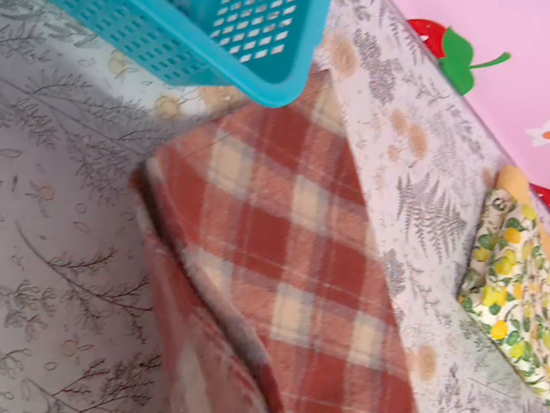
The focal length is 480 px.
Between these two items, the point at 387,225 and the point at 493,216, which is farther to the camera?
the point at 493,216

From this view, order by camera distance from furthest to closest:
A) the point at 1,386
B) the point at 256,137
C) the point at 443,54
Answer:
the point at 443,54 → the point at 256,137 → the point at 1,386

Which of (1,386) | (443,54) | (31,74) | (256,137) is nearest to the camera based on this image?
(1,386)

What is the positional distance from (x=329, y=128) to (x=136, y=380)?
10.11 inches

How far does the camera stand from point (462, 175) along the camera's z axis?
25.49 inches

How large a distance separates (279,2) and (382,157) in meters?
0.240

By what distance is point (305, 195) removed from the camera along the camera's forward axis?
41.1 centimetres

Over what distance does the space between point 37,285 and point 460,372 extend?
1.634 feet

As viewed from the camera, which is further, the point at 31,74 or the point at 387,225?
the point at 387,225

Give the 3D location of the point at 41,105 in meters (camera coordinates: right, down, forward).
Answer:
(-0.146, -0.059, 0.295)

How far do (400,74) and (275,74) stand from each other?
1.028ft

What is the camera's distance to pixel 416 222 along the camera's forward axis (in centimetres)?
56.0

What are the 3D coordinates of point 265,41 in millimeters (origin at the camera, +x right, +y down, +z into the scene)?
(-8, -106, 329)

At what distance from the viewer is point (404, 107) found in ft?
1.878

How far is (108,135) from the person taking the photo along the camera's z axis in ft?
1.055

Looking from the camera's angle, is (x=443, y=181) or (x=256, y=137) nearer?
(x=256, y=137)

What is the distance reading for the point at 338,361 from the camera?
412 millimetres

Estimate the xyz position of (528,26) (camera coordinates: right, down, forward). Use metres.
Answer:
(0.308, -0.204, 0.593)

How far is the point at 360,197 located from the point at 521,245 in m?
0.280

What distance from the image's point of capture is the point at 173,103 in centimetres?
35.9

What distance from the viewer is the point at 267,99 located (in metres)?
0.280

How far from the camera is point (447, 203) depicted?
614mm

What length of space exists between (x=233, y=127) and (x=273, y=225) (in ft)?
0.261
